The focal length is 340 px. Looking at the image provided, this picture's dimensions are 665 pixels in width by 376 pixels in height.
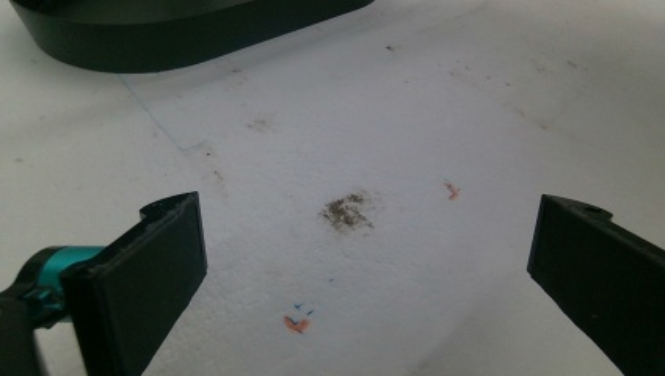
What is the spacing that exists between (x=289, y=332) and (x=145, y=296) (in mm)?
67

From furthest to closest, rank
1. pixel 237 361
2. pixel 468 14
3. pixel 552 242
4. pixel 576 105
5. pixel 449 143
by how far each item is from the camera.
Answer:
1. pixel 468 14
2. pixel 576 105
3. pixel 449 143
4. pixel 237 361
5. pixel 552 242

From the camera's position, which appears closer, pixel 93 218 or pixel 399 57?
pixel 93 218

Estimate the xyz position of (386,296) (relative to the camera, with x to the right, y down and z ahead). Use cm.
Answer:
(2.2, 4.3, 13.2)

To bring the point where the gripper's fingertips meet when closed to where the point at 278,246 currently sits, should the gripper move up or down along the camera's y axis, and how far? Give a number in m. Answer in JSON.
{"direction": "down", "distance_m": 0.018}

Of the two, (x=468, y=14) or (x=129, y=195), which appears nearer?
(x=129, y=195)

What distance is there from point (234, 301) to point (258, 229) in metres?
0.032

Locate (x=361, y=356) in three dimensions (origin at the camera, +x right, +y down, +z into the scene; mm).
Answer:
(11, 59, 117)

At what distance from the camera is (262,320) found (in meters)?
0.122

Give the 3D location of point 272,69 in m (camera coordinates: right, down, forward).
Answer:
(-0.039, -0.078, 0.225)

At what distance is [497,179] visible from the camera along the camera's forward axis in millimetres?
179

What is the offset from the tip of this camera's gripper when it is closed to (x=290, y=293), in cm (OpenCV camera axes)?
(-2.6, 3.4, 1.7)

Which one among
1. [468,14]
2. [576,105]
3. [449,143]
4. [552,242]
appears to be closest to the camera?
[552,242]

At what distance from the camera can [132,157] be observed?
0.545ft

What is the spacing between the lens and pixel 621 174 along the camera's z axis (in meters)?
0.190

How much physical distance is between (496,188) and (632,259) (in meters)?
0.114

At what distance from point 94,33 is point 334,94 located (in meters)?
0.139

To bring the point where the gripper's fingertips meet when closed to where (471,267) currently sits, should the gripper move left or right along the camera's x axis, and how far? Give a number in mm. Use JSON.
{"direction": "right", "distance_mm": 49}

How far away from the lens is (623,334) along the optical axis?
2.62 inches

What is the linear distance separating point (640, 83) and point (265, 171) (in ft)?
0.954

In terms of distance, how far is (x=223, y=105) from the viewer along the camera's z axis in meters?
0.197

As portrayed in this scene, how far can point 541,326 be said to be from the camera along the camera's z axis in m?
0.130

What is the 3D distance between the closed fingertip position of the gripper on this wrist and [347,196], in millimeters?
50

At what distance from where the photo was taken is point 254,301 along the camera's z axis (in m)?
0.126

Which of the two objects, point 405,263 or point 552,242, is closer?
point 552,242

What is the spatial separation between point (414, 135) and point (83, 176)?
16.9 cm

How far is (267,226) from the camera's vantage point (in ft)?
0.483
